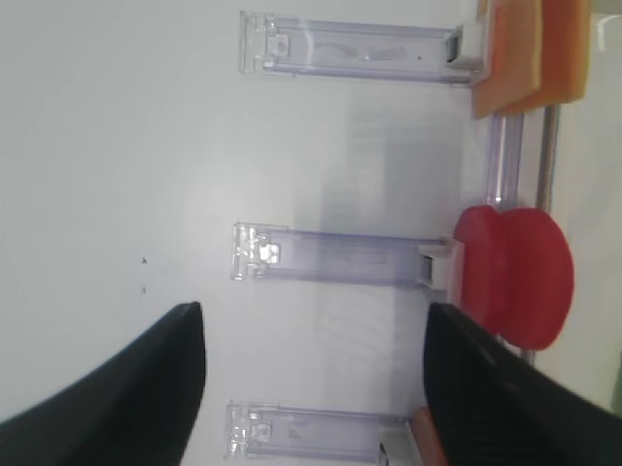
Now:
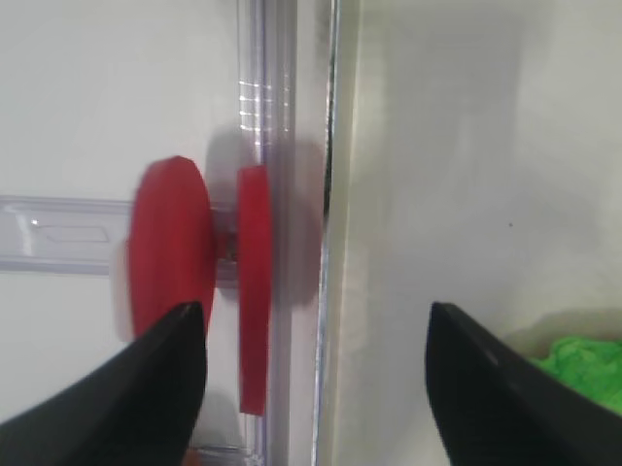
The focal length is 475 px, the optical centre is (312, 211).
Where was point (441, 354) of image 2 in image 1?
on the gripper
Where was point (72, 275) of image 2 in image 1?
[356, 284]
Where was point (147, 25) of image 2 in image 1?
[428, 132]
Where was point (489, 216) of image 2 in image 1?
out of view
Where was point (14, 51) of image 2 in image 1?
[347, 145]
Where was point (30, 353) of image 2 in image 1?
[317, 341]
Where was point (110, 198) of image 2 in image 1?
[389, 233]
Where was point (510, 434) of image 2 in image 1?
on the gripper
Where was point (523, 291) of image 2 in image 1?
out of view
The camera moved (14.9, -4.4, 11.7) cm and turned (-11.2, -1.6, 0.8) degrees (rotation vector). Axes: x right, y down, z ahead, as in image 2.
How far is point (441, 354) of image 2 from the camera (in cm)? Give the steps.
In image 1: it moves with the camera, so can't triangulate
Depth by eye ≈ 10.6 cm
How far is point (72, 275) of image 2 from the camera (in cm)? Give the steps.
In image 1: (356, 284)
Lens distortion: small
Without the rotation = (356, 284) rotated by (11.2, 1.6, -0.8) degrees = (369, 190)
Shift in x = 369 - 72 = 297 px
Pixels from centre = 369 - 312 = 57 px
Depth = (focal length × move right - pixels from centre × move ahead) / shift = (475 × 14.9 - 57 × 11.7) / 297 = (7077.5 - 666.9) / 297 = 6410.6 / 297 = 21.6 cm
